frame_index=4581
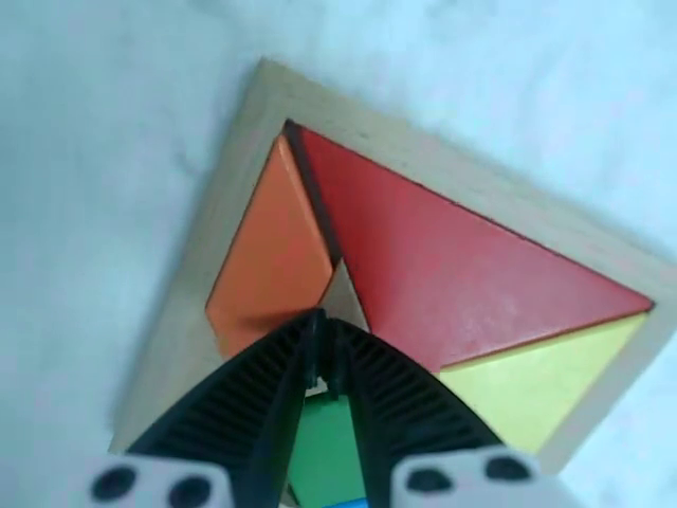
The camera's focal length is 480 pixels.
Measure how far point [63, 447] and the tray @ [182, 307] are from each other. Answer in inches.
Roughly 2.4 in in a straight line.
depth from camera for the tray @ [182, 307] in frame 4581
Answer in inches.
4.8 in, roughly.
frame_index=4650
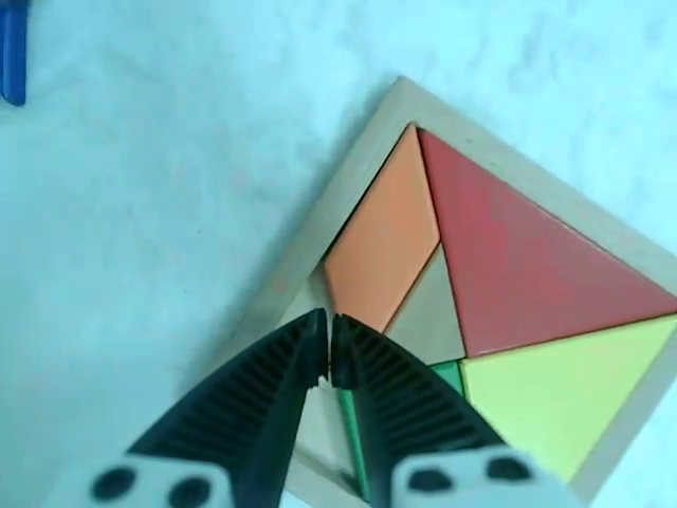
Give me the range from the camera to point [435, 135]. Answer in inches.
I'd say 5.3 in.
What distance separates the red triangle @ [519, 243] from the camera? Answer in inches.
Somewhere near 5.4 in.
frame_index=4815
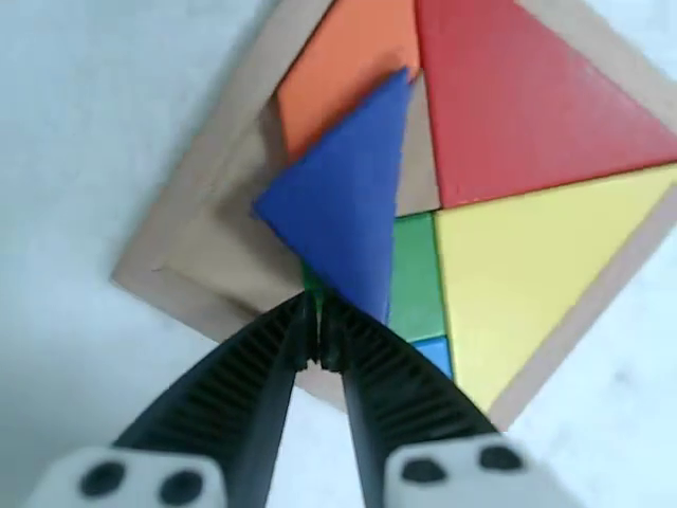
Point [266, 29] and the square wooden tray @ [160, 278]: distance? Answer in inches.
Just about 2.7 in.
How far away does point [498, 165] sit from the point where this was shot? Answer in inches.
Its depth is about 4.7 in.
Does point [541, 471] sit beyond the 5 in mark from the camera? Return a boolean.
False
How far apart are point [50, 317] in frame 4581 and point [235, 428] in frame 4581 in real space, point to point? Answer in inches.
The distance is about 2.7 in.
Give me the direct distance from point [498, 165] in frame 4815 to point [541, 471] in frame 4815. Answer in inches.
Best guess: 2.9 in.
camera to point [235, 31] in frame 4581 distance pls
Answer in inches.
I'd say 3.8 in.
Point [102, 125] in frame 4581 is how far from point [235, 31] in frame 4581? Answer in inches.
Straight line: 1.4 in.
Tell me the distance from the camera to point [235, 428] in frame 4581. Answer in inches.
The depth is 3.4 in.
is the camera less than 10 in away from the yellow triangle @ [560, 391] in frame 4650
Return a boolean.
True
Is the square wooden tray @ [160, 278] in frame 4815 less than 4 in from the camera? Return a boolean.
False
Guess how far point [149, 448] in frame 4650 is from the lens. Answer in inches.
About 3.1 in from the camera.
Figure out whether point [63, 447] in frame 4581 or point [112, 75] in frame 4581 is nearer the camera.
It's point [112, 75] in frame 4581.
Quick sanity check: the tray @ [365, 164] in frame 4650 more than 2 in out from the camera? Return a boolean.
True
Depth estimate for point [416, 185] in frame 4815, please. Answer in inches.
4.7 in from the camera.
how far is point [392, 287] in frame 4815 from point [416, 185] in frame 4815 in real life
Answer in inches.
The distance is about 1.1 in.
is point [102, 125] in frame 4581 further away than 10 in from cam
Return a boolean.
False
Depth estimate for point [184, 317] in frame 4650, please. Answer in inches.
Roughly 5.5 in.
